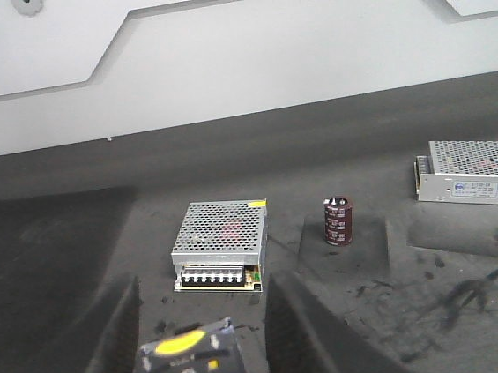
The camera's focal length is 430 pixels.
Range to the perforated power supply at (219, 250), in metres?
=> 0.462 metres.
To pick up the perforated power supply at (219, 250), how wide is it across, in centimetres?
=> 9.9 centimetres.
